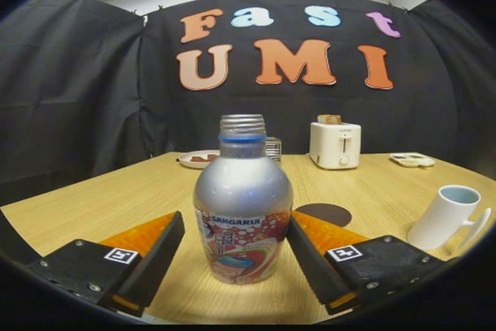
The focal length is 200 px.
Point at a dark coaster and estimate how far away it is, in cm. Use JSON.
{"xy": [326, 211], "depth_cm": 26.3}
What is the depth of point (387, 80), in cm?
55.6
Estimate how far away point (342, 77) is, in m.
0.619
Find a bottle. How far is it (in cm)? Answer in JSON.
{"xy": [242, 187], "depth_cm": 11.4}
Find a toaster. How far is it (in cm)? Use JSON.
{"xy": [334, 139], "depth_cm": 46.0}
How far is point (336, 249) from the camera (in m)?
0.073
